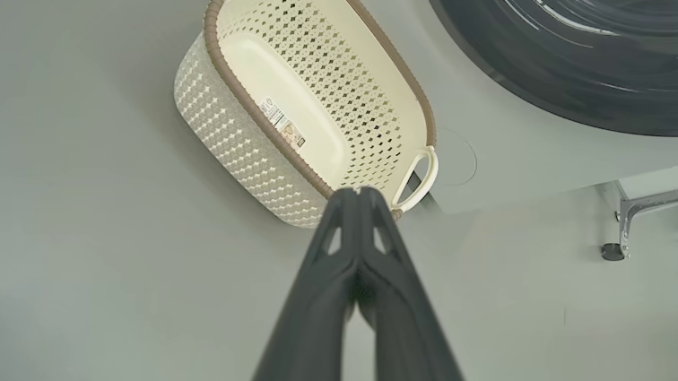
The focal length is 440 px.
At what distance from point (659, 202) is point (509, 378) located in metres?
0.791

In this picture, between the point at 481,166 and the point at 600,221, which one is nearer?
the point at 481,166

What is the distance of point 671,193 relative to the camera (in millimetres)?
1157

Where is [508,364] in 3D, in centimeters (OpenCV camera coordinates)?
(28.9, 29.5, 77.4)

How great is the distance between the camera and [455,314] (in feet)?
2.315

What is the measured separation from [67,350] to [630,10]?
0.586 metres

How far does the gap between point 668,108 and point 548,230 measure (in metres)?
0.642

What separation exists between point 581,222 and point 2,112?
1.205 metres

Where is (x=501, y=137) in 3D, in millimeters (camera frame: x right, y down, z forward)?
(209, -67, 551)

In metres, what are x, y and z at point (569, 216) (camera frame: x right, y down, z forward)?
(0.582, 0.066, 1.094)

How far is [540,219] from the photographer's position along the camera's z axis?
981 millimetres

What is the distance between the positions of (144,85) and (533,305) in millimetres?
791

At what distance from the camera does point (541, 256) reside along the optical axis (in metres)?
0.938

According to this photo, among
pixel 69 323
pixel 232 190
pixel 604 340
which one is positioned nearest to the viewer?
pixel 69 323

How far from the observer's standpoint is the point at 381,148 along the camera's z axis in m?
0.572

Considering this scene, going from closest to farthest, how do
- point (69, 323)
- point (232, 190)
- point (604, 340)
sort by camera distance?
point (69, 323), point (232, 190), point (604, 340)

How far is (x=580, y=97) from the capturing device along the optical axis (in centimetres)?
42.5

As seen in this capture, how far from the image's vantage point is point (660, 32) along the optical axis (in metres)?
0.382

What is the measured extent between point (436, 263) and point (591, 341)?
573 millimetres

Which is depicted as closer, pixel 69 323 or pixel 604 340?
pixel 69 323

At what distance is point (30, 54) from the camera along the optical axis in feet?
1.282

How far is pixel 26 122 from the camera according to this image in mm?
381

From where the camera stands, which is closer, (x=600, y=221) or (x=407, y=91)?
(x=407, y=91)
